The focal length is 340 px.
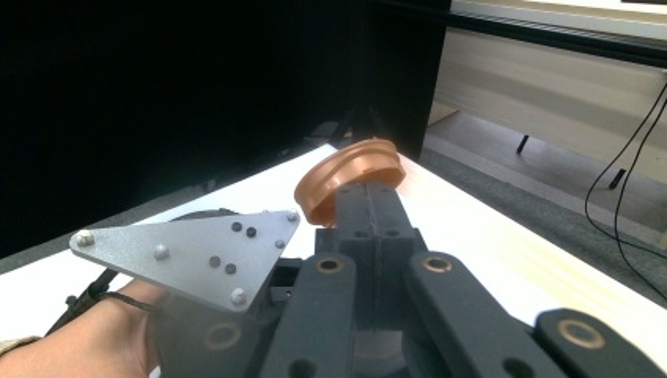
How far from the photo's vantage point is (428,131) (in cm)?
203.3

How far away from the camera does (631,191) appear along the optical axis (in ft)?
4.85

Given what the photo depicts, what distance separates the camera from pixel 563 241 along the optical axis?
4.319 ft

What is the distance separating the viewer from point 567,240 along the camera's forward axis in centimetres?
131.9

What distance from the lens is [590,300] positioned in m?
0.37

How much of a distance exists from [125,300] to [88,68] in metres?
0.96

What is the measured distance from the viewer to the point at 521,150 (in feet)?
5.94

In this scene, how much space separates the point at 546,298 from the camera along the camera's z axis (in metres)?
0.36

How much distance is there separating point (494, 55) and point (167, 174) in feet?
4.39

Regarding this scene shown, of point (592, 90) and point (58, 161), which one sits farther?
point (592, 90)

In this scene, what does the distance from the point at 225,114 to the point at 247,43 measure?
0.24m

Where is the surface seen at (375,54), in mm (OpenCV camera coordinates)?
(164, -520, 1324)

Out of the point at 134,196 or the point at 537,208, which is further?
the point at 537,208

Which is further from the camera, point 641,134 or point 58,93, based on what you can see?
point 641,134

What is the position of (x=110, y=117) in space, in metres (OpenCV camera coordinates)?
(-0.630, -0.202, 0.964)

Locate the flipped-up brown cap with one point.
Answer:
(350, 180)

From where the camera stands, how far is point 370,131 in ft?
4.72

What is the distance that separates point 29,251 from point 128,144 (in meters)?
0.53
